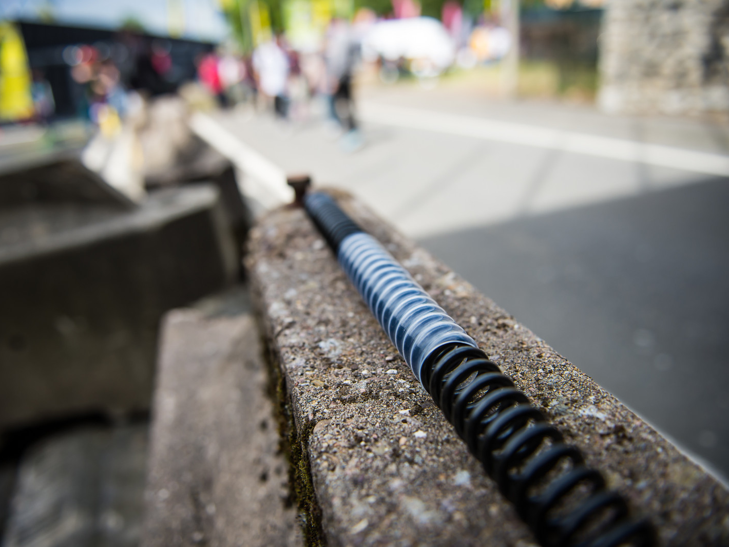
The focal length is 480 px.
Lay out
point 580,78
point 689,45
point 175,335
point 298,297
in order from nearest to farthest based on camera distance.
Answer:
point 298,297 < point 175,335 < point 689,45 < point 580,78

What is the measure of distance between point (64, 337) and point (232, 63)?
2201 cm

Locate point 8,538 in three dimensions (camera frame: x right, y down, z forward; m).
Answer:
(-2.10, 1.56, 2.79)

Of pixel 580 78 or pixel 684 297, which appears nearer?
pixel 684 297

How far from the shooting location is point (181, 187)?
361 cm

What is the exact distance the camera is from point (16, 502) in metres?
2.98

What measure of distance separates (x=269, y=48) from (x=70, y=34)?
14.8 metres

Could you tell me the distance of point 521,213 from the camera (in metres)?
5.40

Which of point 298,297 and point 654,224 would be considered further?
point 654,224

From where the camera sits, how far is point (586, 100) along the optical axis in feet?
37.9

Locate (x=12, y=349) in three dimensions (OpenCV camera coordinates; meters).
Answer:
(-2.16, 0.46, 2.89)

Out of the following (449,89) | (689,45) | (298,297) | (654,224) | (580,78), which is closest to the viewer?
(298,297)

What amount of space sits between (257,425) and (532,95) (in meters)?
13.7

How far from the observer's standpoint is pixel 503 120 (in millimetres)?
10292

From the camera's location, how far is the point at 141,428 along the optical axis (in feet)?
11.1

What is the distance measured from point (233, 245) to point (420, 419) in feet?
10.3

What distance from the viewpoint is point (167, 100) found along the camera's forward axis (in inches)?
398

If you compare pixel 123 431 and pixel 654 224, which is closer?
pixel 123 431

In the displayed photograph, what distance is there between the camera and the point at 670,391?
2.80m

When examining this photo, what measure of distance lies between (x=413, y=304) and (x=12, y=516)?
3.19 m

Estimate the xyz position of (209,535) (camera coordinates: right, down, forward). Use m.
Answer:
(-0.54, 0.91, 1.66)

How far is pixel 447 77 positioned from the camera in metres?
23.8

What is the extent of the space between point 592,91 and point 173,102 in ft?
30.9
